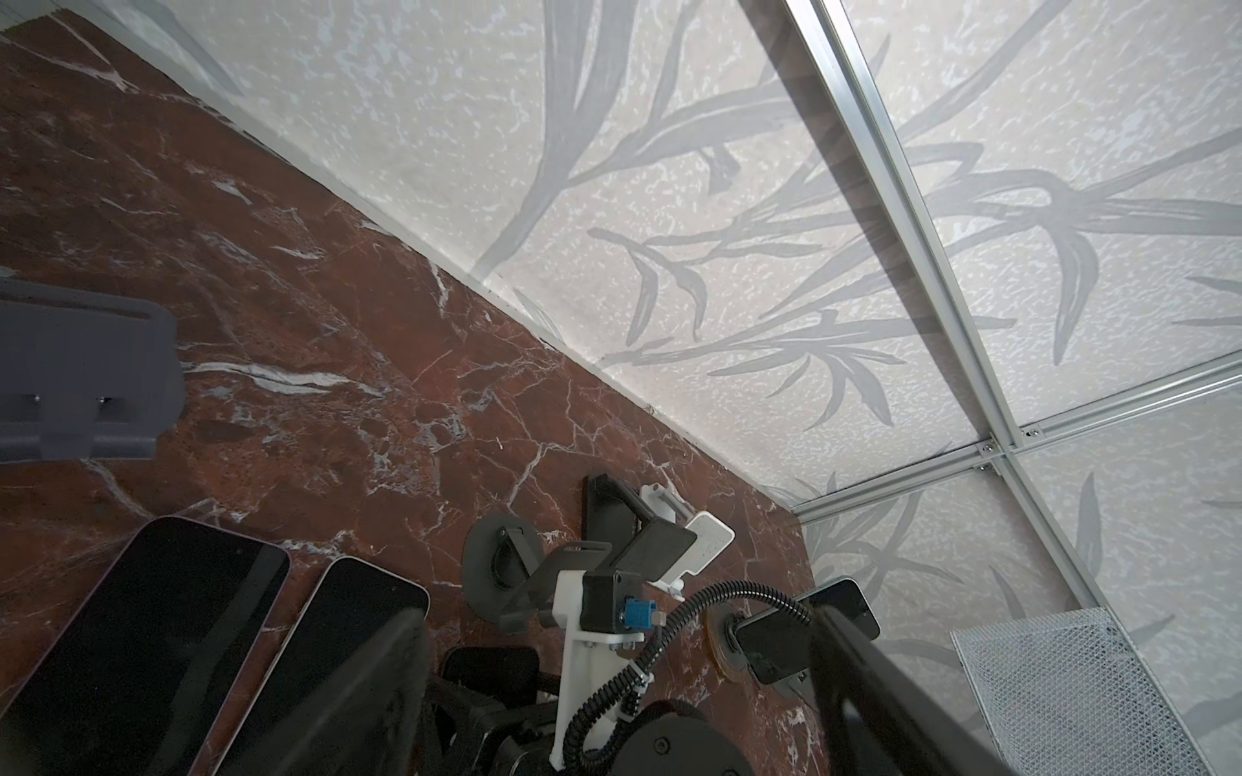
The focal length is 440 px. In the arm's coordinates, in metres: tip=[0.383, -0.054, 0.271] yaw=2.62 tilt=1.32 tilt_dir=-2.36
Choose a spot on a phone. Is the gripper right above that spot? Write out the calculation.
Phone: pixel (118, 701)
Going straight down, the gripper lands at: (259, 744)
Gap right in the picture ≈ -0.062 m
Gap up in the picture ≈ 0.010 m
Picture right, in the arm's axes = (cos(yaw), sin(yaw)) = (cos(2.62), sin(2.62)) = (-0.867, 0.498)
Picture up, in the arm's axes = (-sin(yaw), cos(yaw)) = (-0.498, -0.867)
Move = gap right × picture right + gap up × picture up = -0.062 × (-0.867, 0.498) + 0.010 × (-0.498, -0.867) = (0.049, -0.040) m
New position = tip + move = (0.383, -0.054) + (0.049, -0.040) = (0.432, -0.094) m
Length of the move = √(0.049² + (-0.040)²) = 0.063 m
Lined up (within 0.02 m)? 0.063 ≥ 0.02, so no
